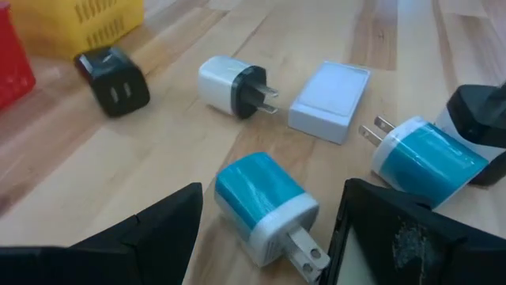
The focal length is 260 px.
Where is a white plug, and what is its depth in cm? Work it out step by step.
Location: (229, 85)
Opposite edges: (197, 76), (266, 97)
Size in pixels = √((266 − 197)² + (97 − 76)²) = 72 px
True size ≈ 4.6 cm
Depth = focal length × true size / size in pixels = 260 × 4.6 / 72 = 16.6 cm
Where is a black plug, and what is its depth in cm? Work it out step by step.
Location: (115, 79)
Opposite edges: (95, 48), (134, 110)
Size in pixels = √((134 − 95)² + (110 − 48)²) = 73 px
True size ≈ 4.8 cm
Depth = focal length × true size / size in pixels = 260 × 4.8 / 73 = 17.1 cm
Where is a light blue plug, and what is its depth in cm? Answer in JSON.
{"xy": [265, 203], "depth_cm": 10.0}
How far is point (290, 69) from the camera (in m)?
0.22
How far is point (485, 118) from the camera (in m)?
0.12
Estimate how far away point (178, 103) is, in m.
0.19
